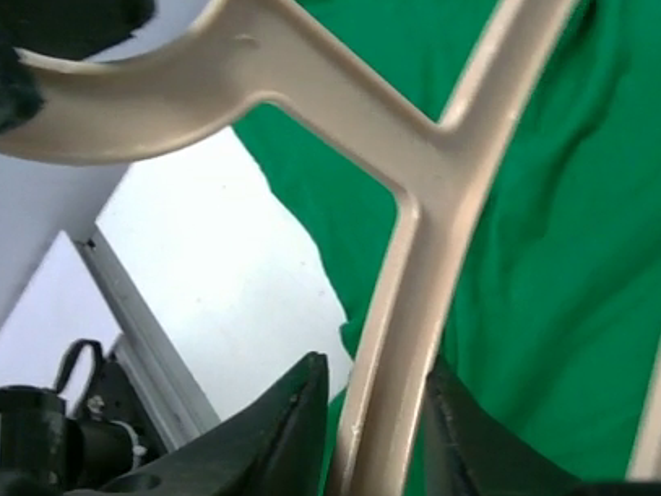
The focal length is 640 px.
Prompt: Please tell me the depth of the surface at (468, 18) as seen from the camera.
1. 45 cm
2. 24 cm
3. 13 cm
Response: 1

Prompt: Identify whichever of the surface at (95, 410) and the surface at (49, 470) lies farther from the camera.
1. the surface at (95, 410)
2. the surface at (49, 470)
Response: 1

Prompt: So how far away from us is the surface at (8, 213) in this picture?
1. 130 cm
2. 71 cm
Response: 2

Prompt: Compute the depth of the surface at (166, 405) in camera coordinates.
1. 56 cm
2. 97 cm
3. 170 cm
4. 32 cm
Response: 1

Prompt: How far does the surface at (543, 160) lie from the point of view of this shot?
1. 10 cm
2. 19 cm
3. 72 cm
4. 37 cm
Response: 4

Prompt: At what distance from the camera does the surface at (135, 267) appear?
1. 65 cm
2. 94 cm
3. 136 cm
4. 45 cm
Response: 1

